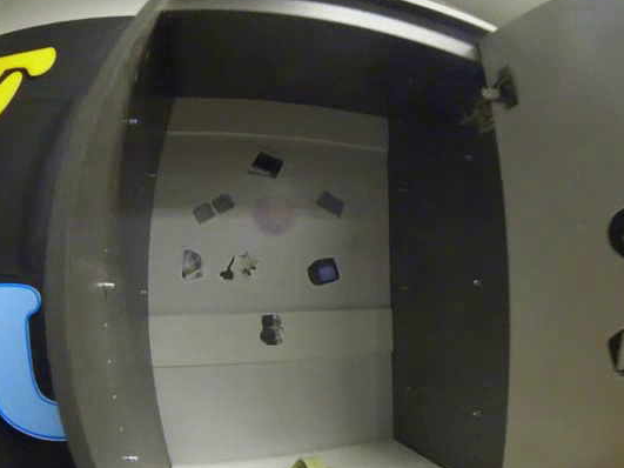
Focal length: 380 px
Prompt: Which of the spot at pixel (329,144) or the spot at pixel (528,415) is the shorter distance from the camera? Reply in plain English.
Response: It's the spot at pixel (528,415).

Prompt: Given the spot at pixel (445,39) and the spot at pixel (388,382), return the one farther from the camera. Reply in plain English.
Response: The spot at pixel (388,382) is more distant.

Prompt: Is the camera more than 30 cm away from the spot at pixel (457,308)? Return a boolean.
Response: true

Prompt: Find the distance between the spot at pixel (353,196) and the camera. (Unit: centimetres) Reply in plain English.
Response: Close to 58.6 cm.

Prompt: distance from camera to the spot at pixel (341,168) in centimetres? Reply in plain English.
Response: 59.1 cm from the camera.

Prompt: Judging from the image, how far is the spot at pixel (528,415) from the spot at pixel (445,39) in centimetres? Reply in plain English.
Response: I get 45.7 cm.

